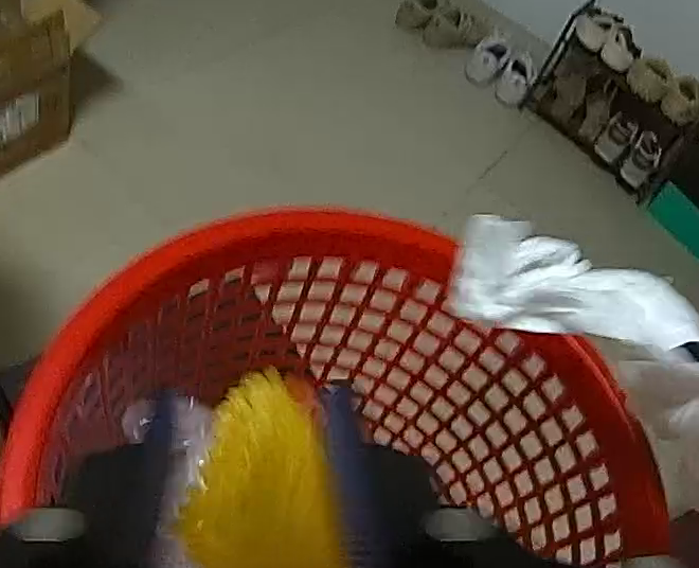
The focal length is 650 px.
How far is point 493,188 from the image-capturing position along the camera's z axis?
1365 mm

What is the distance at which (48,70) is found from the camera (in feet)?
2.969

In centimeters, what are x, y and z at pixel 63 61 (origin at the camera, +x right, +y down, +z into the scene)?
(-44.6, -35.1, 91.7)

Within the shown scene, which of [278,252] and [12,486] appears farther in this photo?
[278,252]

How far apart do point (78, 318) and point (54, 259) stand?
2.785ft

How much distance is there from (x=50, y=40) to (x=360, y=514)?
3.226 feet

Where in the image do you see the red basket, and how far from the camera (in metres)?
(543, 421), 0.243 metres

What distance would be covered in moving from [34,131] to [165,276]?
944mm

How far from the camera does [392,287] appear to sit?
0.244 meters

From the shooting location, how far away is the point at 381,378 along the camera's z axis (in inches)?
10.88

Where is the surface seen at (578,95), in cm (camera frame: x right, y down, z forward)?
(58.6, -45.5, 152.0)

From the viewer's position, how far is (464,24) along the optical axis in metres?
1.644

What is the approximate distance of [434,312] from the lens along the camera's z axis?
0.249 m

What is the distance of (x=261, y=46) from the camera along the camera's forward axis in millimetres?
1405

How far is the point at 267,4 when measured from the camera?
1.522 metres

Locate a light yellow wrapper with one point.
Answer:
(279, 495)

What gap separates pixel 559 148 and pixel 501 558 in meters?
1.590

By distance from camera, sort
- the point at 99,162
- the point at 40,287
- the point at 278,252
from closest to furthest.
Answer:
the point at 278,252 → the point at 40,287 → the point at 99,162

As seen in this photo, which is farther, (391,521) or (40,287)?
(40,287)
